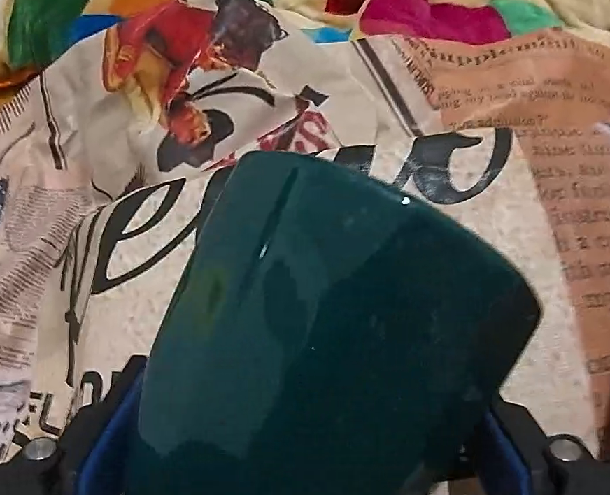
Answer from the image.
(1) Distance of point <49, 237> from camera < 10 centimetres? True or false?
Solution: false
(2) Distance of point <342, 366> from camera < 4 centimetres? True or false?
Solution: false
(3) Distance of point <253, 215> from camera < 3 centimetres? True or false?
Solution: false
